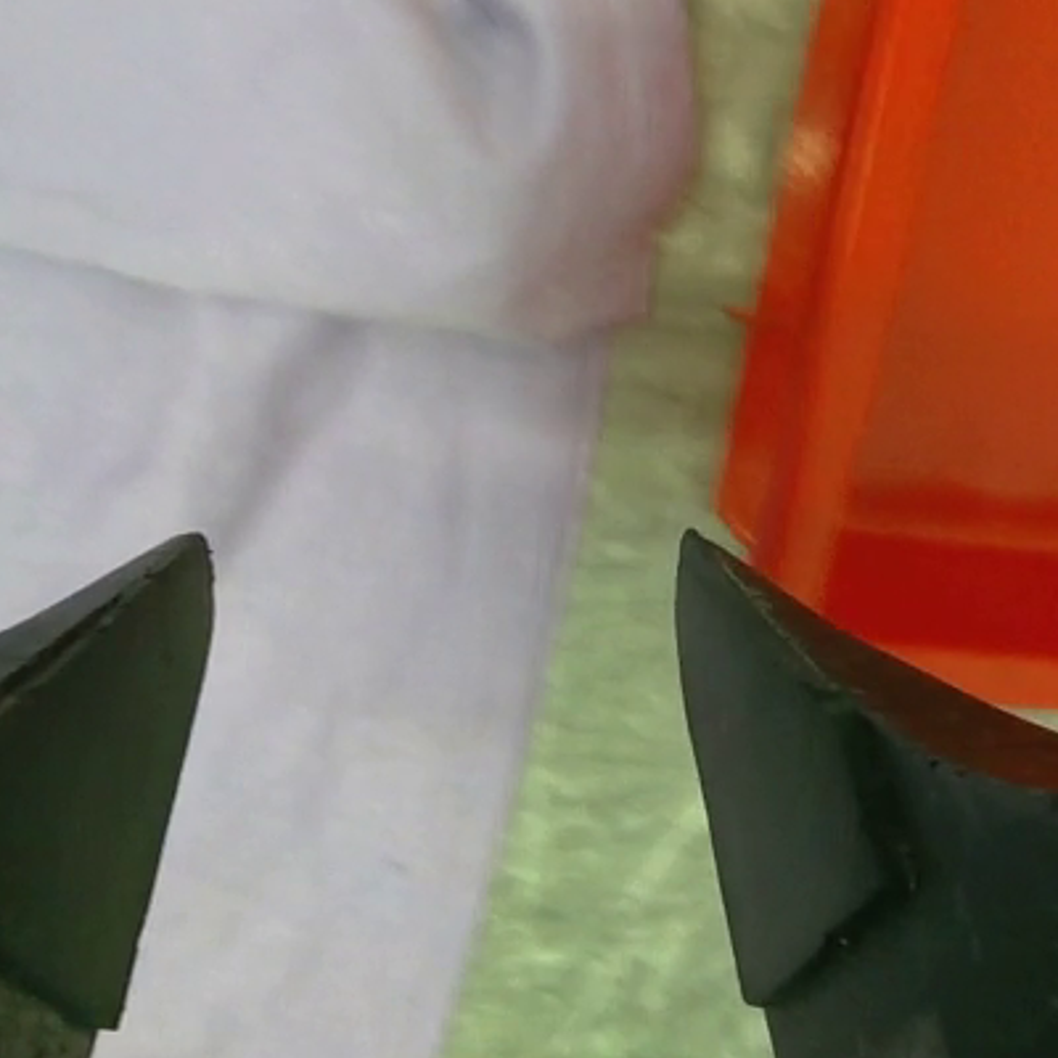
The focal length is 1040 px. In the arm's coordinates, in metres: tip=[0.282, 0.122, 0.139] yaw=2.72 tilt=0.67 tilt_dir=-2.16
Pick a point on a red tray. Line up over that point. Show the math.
Red tray: pixel (1035, 202)
Going straight down, the gripper lands at: (400, 399)
Gap right in the picture ~ 0.176 m
Gap up in the picture ~ 0.050 m
Picture right, in the arm's axes = (cos(yaw), sin(yaw)) = (cos(2.72), sin(2.72)) = (-0.912, 0.409)
Picture up, in the arm's axes = (-sin(yaw), cos(yaw)) = (-0.409, -0.912)
Move = gap right * picture right + gap up * picture up = 0.176 * (-0.912, 0.409) + 0.050 * (-0.409, -0.912) = (-0.181, 0.026) m
New position = tip + move = (0.282, 0.122) + (-0.181, 0.026) = (0.101, 0.148) m
Distance to move = sqrt((-0.181)**2 + 0.026**2) = 0.183 m
Lined up before moving (within 0.02 m)? 0.183 >= 0.02, so no
